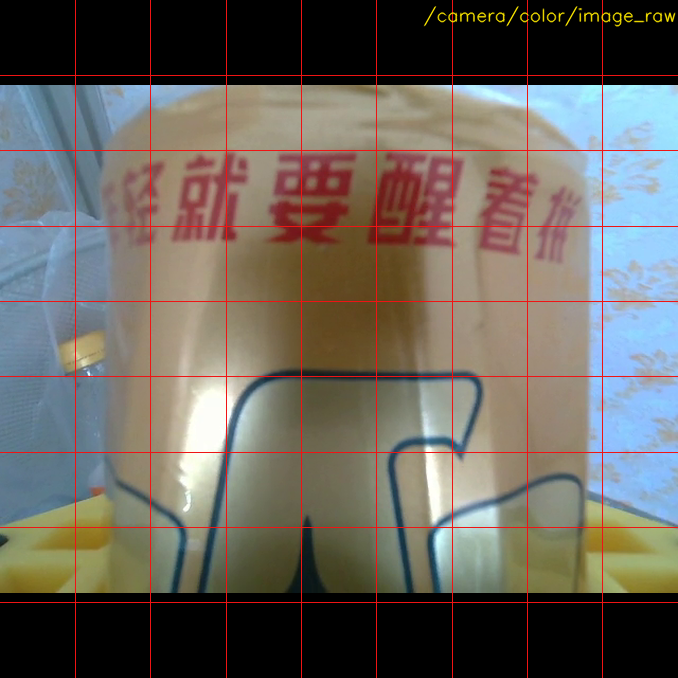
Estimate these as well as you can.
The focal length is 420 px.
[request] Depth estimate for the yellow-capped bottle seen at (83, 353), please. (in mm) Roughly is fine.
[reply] 245
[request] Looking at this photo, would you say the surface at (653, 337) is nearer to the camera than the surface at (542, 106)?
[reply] no
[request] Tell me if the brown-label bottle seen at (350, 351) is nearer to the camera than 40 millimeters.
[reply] no
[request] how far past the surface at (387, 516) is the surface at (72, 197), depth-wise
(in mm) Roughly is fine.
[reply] 296
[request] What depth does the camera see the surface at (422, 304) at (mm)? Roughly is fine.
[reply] 58
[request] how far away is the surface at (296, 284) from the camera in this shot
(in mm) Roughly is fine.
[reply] 56
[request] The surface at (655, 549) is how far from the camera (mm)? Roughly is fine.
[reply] 61
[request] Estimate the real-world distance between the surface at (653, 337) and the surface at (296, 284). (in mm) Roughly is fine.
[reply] 357
